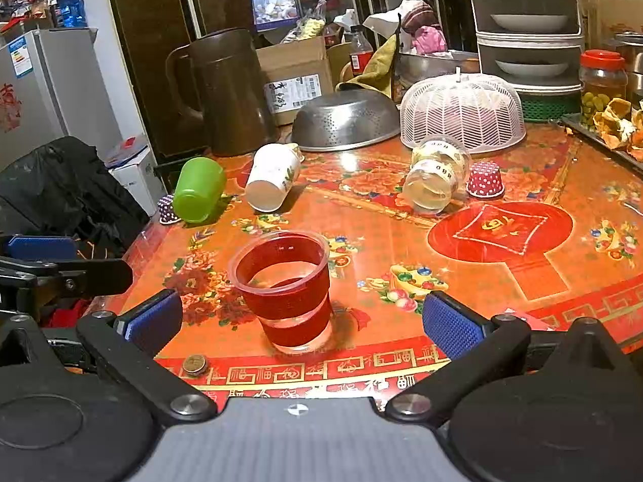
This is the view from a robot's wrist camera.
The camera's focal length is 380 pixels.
How long is the white paper cup at (275, 168), as best you can tell?

Approximately 3.8 inches

Give your best guess for how wide the white paper cup at (275, 168) is.

Approximately 2.2 inches

depth of the white paper cup at (275, 168)

Approximately 19.1 inches

closer one? the coin / the brown jug

The coin

